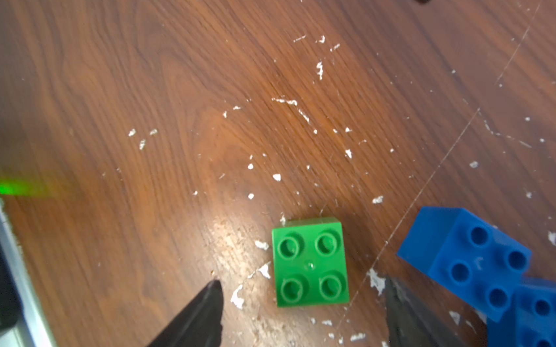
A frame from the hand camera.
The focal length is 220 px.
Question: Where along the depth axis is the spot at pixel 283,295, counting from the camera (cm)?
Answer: Depth: 9.8 centimeters.

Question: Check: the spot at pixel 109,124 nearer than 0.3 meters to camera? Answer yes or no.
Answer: Yes.

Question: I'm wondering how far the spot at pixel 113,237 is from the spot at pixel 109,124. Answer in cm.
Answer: Looks like 7.3 centimeters.

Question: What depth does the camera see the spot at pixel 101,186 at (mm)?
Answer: It's roughly 162 millimeters from the lens.

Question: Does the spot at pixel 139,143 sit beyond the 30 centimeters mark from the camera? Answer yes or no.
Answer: No.

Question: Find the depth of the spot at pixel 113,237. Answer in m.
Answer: Close to 0.156 meters.

